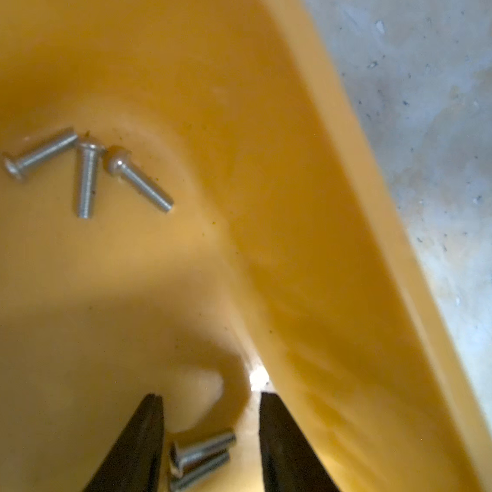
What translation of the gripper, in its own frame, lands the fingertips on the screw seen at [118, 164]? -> left 34 mm, up 65 mm, forward 35 mm
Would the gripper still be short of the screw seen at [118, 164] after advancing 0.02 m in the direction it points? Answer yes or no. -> yes
